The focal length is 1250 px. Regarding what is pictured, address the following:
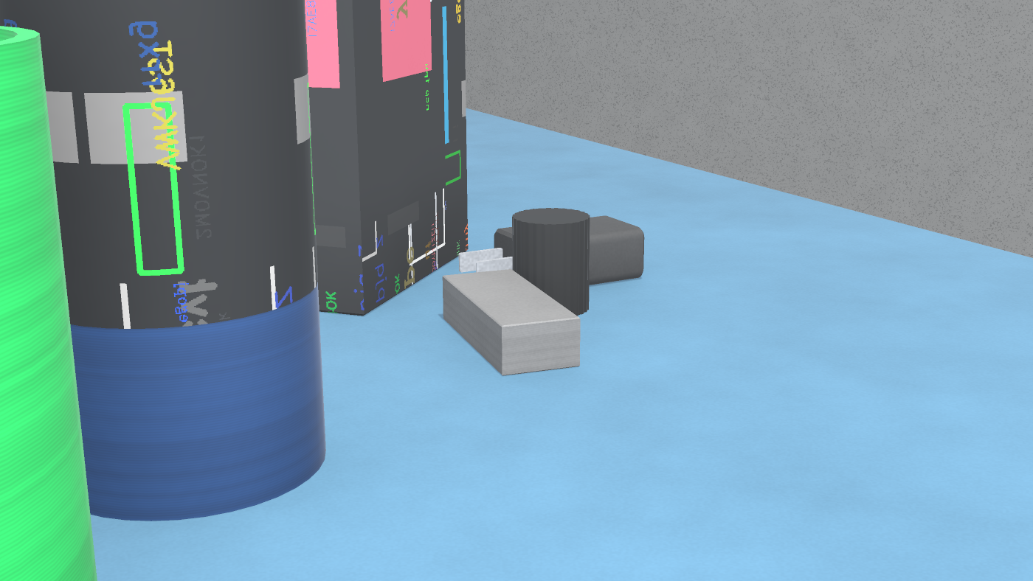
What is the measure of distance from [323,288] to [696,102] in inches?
98.71

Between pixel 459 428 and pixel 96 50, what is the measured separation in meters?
0.12

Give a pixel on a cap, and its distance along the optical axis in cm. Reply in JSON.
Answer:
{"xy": [554, 254], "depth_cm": 37.3}

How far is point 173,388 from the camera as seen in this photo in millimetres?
241

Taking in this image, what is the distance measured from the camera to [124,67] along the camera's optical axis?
0.733 feet

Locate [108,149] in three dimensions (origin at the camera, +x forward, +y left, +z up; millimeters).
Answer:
(227, 74, 26)

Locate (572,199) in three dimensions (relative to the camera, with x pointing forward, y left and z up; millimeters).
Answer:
(554, -25, 40)

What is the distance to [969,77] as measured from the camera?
98.80 inches

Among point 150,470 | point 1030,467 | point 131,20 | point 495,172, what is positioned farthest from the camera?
point 495,172

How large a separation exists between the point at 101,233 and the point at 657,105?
2.69m

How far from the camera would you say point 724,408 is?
1.004 ft

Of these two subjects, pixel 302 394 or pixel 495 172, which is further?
pixel 495 172

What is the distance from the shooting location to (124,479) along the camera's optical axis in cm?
24.5

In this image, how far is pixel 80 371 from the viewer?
242 mm

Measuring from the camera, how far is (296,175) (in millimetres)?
250

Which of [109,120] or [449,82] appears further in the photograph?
[449,82]

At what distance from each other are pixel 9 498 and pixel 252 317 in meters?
0.08

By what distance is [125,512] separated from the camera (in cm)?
24.7
